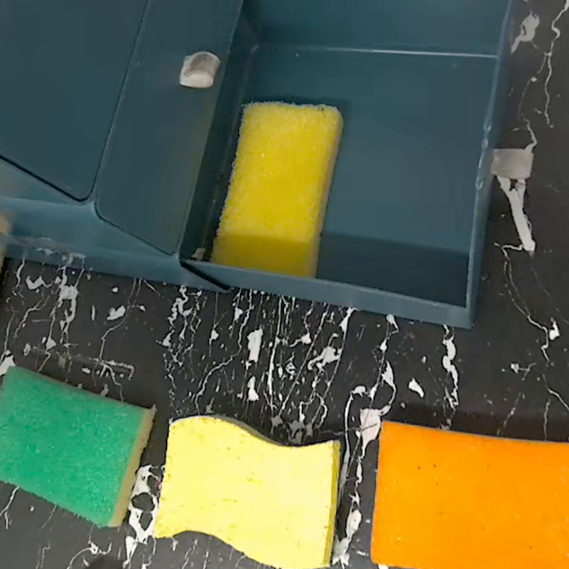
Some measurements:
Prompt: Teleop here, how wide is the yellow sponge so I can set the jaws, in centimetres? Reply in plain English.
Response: 7 cm, roughly.

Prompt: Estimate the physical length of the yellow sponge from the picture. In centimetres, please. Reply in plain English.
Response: That's around 11 cm.

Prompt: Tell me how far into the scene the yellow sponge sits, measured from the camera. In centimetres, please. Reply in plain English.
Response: Close to 38 cm.

